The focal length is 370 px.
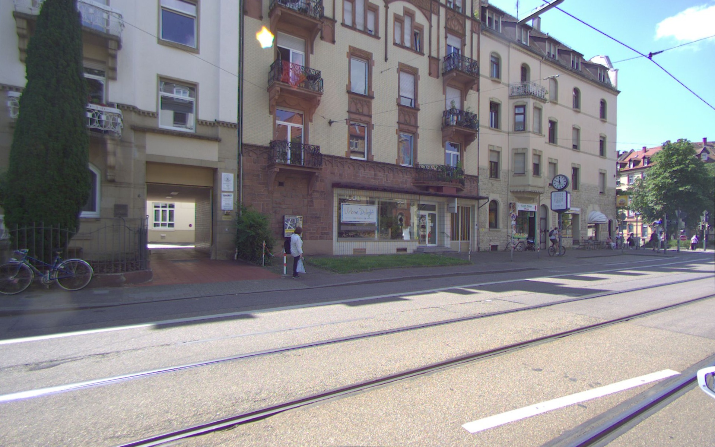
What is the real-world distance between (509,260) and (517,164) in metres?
11.5

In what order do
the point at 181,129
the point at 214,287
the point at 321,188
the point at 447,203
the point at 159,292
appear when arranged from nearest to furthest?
the point at 159,292 < the point at 214,287 < the point at 181,129 < the point at 321,188 < the point at 447,203

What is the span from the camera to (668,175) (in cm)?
4690

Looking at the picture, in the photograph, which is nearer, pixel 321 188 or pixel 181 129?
pixel 181 129

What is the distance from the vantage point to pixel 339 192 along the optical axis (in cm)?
2002

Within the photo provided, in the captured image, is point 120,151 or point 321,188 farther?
point 321,188

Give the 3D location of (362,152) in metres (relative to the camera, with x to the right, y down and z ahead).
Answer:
(0.15, -3.97, 20.69)

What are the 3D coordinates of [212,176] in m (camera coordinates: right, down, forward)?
(-6.52, -2.14, 16.24)

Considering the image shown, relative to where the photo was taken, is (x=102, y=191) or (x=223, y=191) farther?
(x=223, y=191)

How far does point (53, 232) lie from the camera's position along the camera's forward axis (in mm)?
8898

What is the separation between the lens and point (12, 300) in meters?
7.24

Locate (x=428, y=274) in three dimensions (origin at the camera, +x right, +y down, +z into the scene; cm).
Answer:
(246, 168, 1324)

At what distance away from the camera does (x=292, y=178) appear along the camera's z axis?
18.1m

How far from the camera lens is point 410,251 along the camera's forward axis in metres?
19.1

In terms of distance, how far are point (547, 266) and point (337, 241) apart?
33.7ft

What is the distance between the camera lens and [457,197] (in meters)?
24.6

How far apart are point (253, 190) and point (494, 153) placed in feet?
59.9

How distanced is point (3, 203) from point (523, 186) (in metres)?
27.7

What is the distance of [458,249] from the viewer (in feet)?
81.0

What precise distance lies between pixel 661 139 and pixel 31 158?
61.9 meters

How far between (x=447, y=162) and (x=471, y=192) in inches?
132

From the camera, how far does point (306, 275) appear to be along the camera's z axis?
458 inches

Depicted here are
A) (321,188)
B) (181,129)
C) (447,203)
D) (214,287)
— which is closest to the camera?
(214,287)
